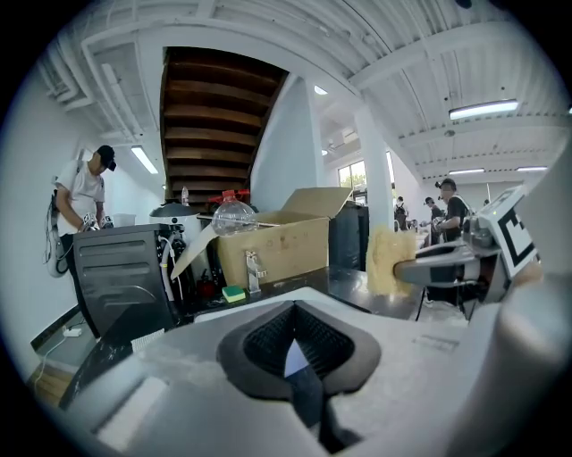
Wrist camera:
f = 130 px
Q: Can you tell if the spot at pixel (316, 220) is closer to the camera than the spot at pixel (322, 193)? (Y/N)
A: Y
Q: Camera distance of the spot at pixel (314, 130)? Report lengths in mm. Roughly is fine. Answer in a sentence.
A: It's about 977 mm away.
Q: In terms of distance from the camera, does the spot at pixel (331, 236) exceed the spot at pixel (257, 162)? (Y/N)
A: N
Q: Estimate the camera's range to the spot at pixel (314, 349). Report lengths in mm. Roughly is fine. Answer in a sentence.
A: It's about 75 mm away.
Q: Tell me how far into the scene the spot at pixel (311, 188) sits, measured from the camera. Report lengths in mm. Roughly is fine. Answer in a sentence.
A: The spot at pixel (311, 188) sits about 1021 mm away.
Q: Any idea how far the spot at pixel (322, 193) is from the spot at pixel (311, 188)? Report lengths in mm. Roughly is fine. Tell me briefly.
A: About 152 mm, straight-line.
